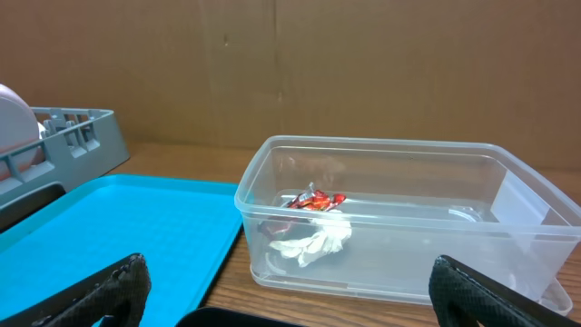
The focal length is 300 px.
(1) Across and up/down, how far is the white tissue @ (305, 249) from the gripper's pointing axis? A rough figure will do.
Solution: right 16 mm / down 126 mm
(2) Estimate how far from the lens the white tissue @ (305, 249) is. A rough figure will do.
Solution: approx. 288 mm
